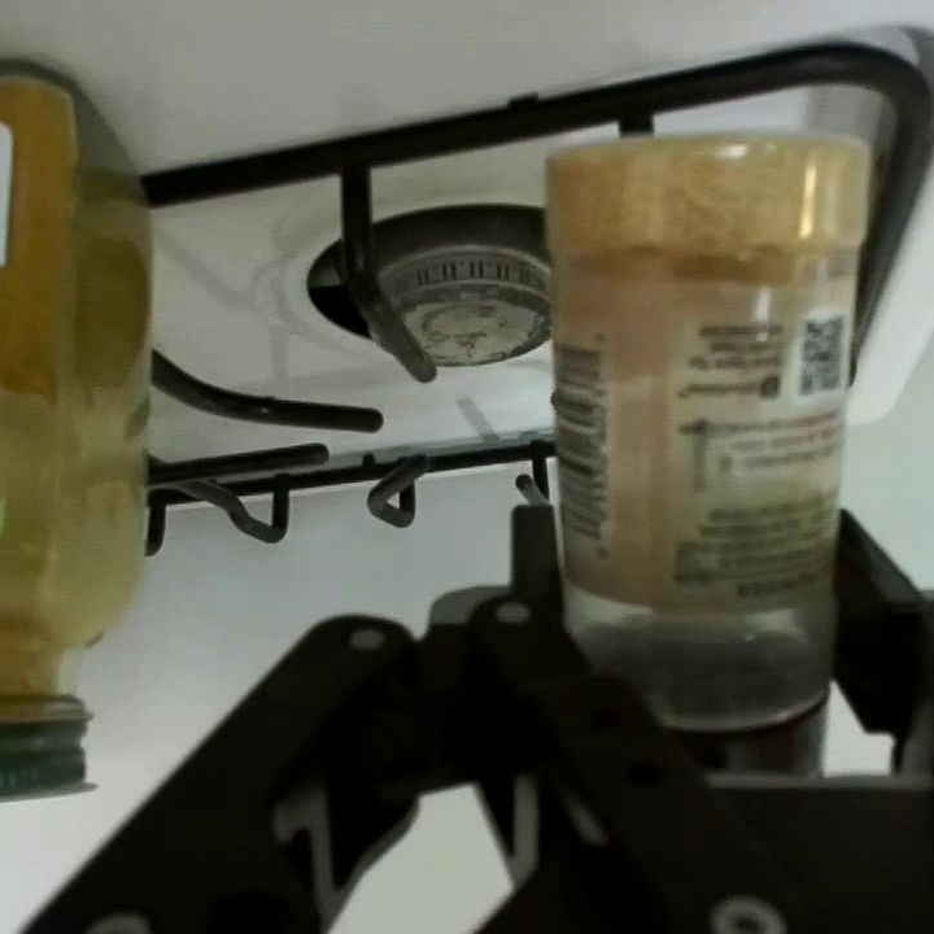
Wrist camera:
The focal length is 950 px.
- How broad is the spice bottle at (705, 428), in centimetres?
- 3.9 cm.
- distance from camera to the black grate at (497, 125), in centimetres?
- 17.8 cm.
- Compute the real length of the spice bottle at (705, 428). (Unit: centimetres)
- 7.8 cm.
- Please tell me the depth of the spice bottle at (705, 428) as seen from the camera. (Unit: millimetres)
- 122 mm.
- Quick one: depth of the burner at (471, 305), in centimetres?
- 28.0 cm.
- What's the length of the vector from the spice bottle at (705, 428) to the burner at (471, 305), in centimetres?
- 16.7 cm.
